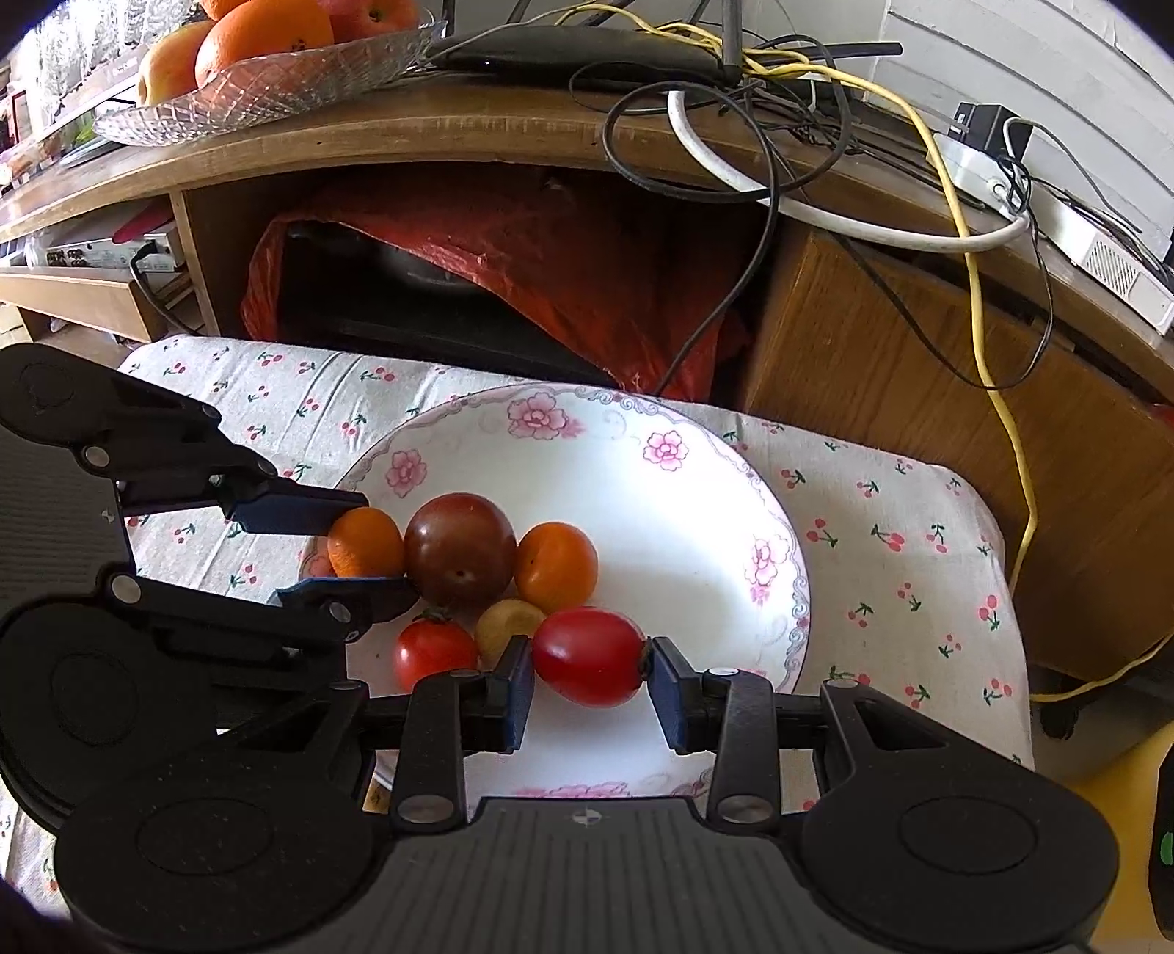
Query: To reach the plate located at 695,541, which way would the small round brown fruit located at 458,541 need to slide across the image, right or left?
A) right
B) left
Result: A
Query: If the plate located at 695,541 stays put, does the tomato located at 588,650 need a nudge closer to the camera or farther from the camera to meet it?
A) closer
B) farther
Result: B
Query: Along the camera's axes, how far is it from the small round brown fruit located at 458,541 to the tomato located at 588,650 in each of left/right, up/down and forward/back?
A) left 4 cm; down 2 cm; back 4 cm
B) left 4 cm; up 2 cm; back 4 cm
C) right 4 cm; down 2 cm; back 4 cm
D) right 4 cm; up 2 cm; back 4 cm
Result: C
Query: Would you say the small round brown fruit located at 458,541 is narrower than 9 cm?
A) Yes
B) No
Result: A
